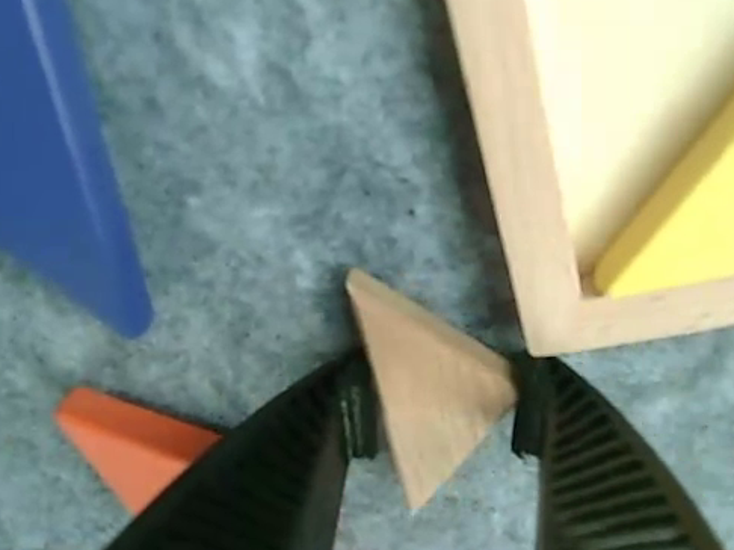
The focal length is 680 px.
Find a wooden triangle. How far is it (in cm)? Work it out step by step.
Location: (428, 389)
Endpoints: (378, 391), (502, 358)
Apparent span = √((502 − 378)² + (391 − 358)²) = 128 px
Actual span ≈ 2.1 cm
Distance = focal length × actual span ÷ apparent span = 680 × 2.1 ÷ 128 = 11.2 cm
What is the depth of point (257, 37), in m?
0.096
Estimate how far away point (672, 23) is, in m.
0.091
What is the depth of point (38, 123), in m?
0.094
